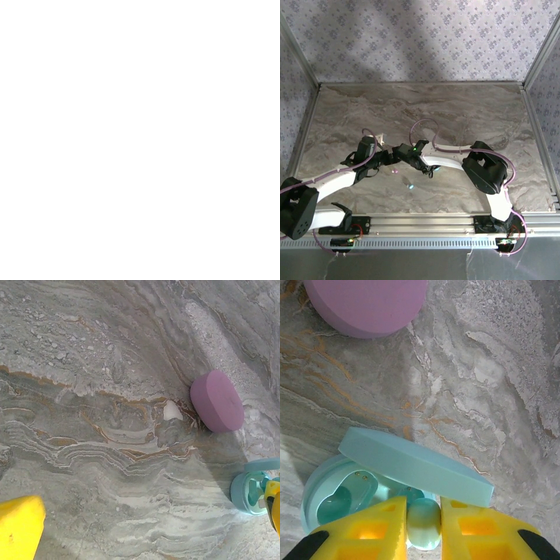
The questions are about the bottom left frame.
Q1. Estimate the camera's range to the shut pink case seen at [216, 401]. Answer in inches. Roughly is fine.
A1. 8 in

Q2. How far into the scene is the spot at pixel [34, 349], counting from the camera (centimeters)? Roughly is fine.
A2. 14 cm

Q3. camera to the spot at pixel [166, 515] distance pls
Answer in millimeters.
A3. 173 mm

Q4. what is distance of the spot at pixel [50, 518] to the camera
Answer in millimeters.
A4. 131 mm

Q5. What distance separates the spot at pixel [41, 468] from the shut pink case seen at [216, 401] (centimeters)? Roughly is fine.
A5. 14 cm

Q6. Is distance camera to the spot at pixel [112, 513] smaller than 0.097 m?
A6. no

